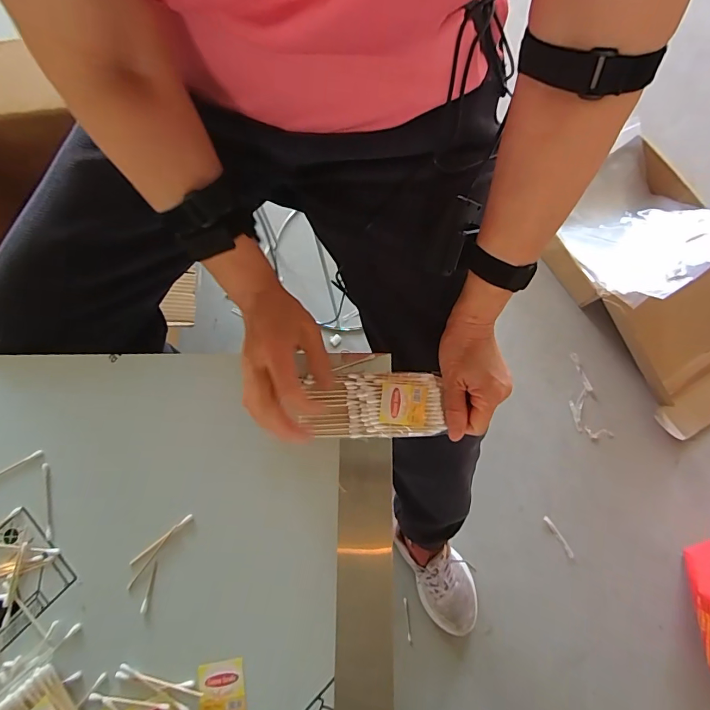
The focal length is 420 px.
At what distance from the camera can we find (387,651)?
0.372m

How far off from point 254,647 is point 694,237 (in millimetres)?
1028

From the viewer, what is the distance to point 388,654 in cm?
37.2

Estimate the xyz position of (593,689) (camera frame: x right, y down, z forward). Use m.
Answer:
(0.421, 0.588, 0.726)

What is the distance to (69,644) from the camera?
384 mm

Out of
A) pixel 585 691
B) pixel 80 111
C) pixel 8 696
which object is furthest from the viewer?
pixel 585 691

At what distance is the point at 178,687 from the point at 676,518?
2.889ft

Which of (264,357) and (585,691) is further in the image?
(585,691)

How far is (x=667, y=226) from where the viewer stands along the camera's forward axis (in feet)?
2.876

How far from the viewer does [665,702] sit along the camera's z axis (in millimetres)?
714

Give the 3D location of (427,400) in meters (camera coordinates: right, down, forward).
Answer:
(0.071, 0.044, 0.410)

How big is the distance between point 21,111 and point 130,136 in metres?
0.682

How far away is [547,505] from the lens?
82.1 centimetres

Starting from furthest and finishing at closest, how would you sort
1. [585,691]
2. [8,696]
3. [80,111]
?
[585,691]
[8,696]
[80,111]

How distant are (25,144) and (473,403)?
904 mm

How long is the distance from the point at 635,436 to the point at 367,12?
34.29 inches

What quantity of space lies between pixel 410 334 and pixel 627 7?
0.954 ft

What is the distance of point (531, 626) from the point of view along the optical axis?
759 mm

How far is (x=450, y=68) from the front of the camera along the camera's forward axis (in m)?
0.367

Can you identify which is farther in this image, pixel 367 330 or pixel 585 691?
pixel 585 691

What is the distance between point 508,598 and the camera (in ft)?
2.556

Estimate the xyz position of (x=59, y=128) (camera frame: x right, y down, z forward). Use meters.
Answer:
(-0.541, -0.417, 0.800)
